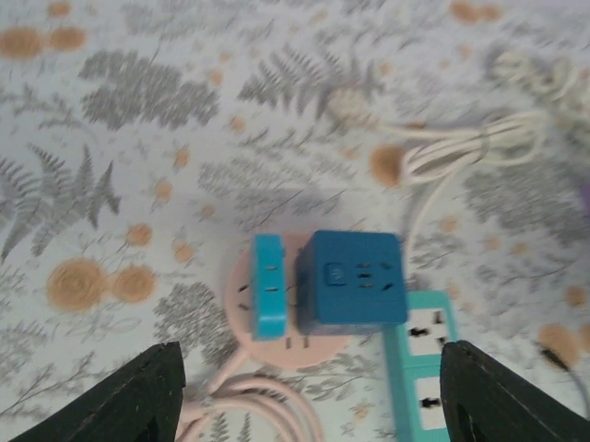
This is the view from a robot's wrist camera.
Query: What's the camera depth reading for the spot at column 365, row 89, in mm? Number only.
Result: 419
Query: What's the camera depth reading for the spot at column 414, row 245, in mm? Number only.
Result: 360
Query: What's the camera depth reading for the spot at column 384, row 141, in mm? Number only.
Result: 398
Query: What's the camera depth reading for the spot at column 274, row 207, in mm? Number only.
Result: 350
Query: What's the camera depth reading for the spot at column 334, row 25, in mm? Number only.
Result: 447
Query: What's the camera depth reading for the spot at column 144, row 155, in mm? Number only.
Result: 347
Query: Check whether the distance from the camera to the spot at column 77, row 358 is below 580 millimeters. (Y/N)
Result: Y
